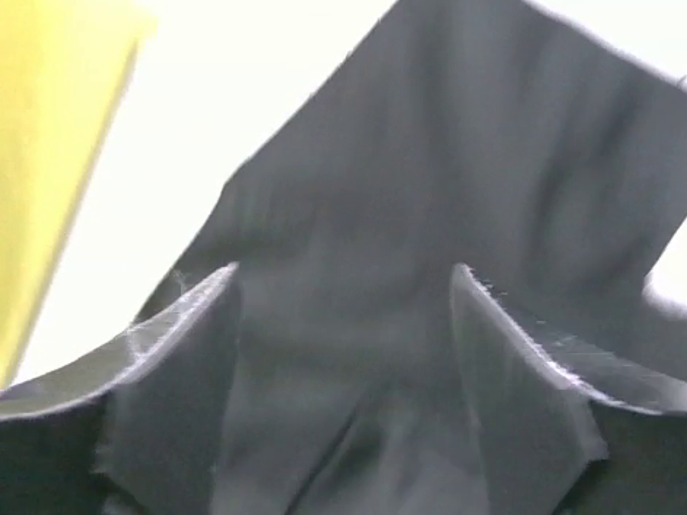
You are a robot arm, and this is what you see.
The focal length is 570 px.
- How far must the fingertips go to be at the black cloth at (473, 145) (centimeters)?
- Roughly 9.5 centimetres.
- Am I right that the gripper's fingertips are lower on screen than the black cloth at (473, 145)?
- Yes.
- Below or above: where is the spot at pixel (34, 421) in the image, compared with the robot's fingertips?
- Below.
